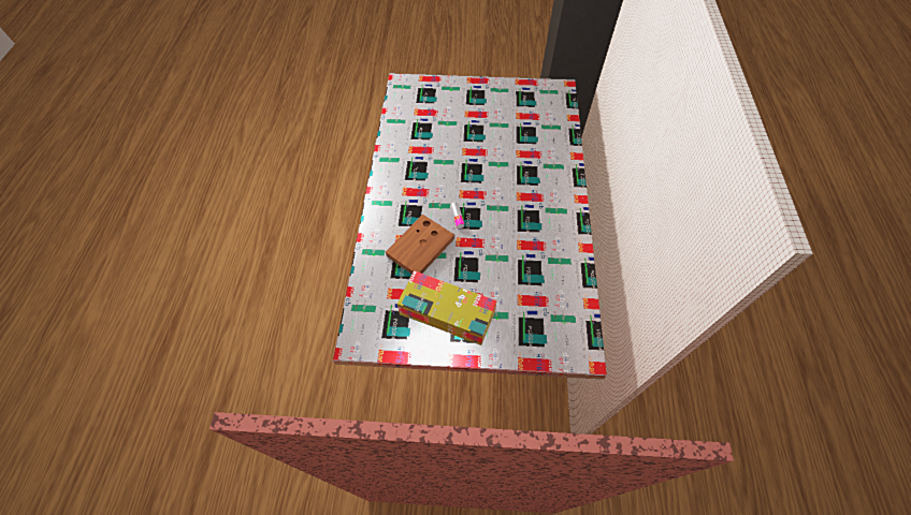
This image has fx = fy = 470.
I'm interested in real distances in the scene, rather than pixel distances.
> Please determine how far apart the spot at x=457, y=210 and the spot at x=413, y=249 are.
16cm
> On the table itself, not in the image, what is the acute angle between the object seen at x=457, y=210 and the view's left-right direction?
77 deg
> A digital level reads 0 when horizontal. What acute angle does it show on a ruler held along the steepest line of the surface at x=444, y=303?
0 deg
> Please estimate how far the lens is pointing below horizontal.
59 deg
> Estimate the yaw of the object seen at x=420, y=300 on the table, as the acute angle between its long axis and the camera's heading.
67 deg
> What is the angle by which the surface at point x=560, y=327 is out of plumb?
90 deg
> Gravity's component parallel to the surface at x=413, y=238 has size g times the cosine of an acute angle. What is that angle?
90 deg
